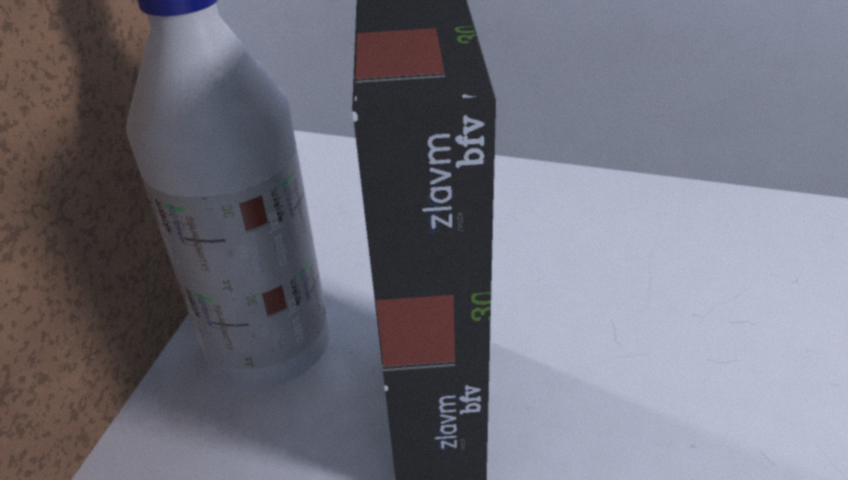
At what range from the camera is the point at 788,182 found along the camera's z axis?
0.70 metres

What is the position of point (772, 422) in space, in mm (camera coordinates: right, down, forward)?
(164, 86, 335)

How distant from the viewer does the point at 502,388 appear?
357 millimetres

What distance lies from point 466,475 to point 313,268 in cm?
12.2

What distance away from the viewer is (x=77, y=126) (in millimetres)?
302

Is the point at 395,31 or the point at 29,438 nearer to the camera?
the point at 395,31

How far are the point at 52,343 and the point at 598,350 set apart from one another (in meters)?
0.26

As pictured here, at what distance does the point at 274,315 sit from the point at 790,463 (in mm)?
244

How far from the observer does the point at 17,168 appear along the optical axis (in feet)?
0.90

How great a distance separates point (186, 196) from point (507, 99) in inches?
19.66

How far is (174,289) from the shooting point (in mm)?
391

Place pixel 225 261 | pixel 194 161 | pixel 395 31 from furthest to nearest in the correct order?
1. pixel 225 261
2. pixel 194 161
3. pixel 395 31

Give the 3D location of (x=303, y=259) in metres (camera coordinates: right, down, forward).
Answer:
(-0.057, 0.009, 0.337)

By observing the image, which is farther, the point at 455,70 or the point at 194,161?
the point at 194,161

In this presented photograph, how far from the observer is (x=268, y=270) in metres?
0.32

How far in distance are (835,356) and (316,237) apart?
30.2cm

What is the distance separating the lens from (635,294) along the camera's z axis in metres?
0.41

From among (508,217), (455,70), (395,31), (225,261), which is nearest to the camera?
(455,70)

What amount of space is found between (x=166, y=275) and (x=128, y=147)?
0.08m

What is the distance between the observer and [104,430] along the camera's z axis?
346 mm

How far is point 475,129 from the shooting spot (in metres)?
0.20

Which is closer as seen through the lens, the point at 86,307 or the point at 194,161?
the point at 194,161

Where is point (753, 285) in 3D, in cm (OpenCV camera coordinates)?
(18.9, 2.6, 40.8)
